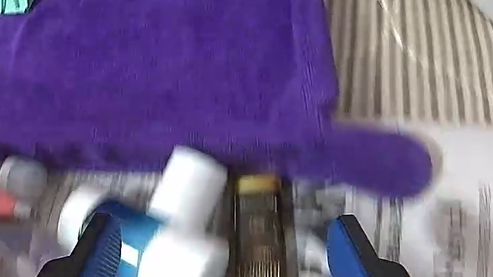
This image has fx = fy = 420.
Q1. Swinging the camera right or left: which one points it more away from the purple towel at (x=127, y=63)?
A1. right

Q2. In a left-right mirrored copy of this photo, which side shows the purple towel at (x=127, y=63), left or right?
A2. right

